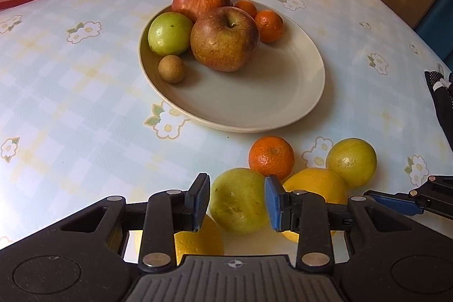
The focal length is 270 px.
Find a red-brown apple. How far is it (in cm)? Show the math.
Location: (224, 35)
Opposite edges: (193, 25), (255, 51)
Apparent size = sqrt((255 - 193)**2 + (51 - 25)**2) = 67 px
Physical size ~ 6.2 cm
Depth = focal length * physical size / apparent size = 270 * 6.2 / 67 = 25.0 cm
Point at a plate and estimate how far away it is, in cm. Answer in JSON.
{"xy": [272, 92], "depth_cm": 27.8}
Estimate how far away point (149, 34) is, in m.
0.25
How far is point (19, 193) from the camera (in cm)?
16.7
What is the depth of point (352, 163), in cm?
20.9
